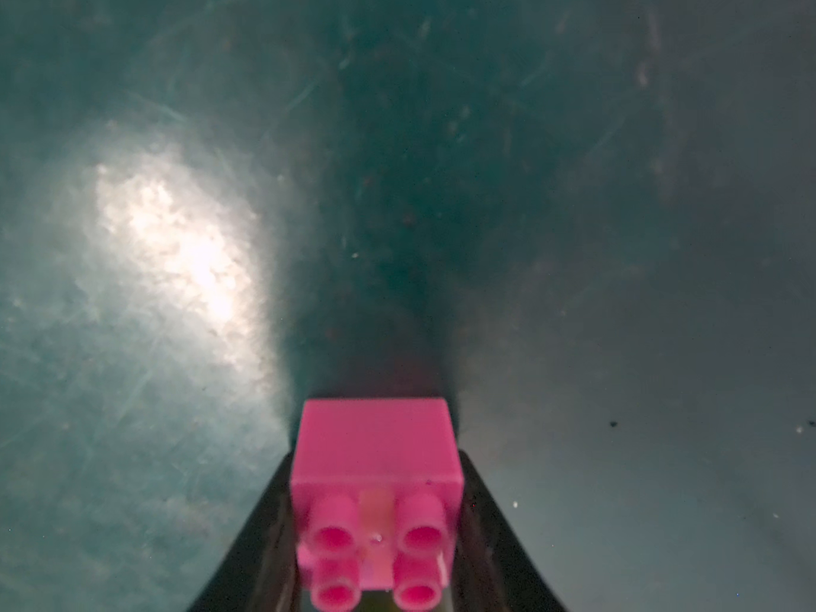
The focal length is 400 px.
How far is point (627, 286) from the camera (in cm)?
8.1
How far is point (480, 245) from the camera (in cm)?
7.7
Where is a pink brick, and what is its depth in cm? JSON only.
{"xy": [377, 470], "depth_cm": 7.4}
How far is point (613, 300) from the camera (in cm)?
8.2
